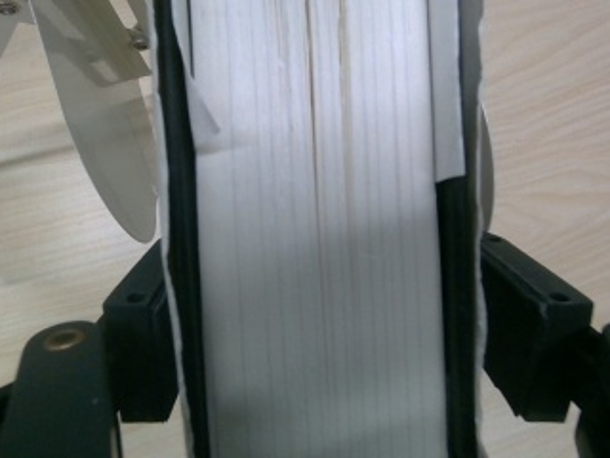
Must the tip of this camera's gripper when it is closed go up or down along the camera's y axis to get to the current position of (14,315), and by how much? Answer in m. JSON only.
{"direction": "down", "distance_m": 0.044}

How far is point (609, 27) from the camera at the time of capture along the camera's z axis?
12.34 inches

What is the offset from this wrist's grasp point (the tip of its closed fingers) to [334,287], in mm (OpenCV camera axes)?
(0, 2, -48)

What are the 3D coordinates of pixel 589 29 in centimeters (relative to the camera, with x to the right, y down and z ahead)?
(20.9, -14.7, 31.1)

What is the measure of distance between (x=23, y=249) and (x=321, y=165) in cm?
23.7

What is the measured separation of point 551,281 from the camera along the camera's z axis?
0.078 meters

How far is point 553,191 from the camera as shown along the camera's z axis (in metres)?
0.299

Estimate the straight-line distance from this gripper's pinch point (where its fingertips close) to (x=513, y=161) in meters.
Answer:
0.236

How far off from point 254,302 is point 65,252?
0.223m

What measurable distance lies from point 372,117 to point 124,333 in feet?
0.193

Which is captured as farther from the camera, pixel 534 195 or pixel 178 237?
pixel 534 195

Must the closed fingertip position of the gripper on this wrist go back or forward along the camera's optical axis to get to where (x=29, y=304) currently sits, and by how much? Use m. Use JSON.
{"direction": "forward", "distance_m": 0.125}

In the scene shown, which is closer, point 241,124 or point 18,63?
point 241,124

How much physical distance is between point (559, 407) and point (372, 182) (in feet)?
0.173

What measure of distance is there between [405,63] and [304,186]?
3.0 centimetres

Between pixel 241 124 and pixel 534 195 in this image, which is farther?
pixel 534 195

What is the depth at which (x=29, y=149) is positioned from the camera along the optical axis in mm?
244

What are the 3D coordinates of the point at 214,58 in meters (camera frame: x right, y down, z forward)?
(-0.017, -0.032, 0.076)

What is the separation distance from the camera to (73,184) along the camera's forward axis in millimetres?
248

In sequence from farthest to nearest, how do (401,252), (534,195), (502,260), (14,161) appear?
(534,195)
(14,161)
(502,260)
(401,252)

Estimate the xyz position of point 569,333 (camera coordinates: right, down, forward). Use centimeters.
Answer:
(4.5, 1.8, 7.2)

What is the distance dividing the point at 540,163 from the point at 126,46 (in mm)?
275

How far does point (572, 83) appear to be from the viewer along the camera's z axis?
1.004 ft

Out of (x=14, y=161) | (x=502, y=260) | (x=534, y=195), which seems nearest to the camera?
(x=502, y=260)

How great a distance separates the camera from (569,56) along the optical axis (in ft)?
1.007

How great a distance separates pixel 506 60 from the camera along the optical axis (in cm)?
29.8

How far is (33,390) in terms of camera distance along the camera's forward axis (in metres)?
0.053
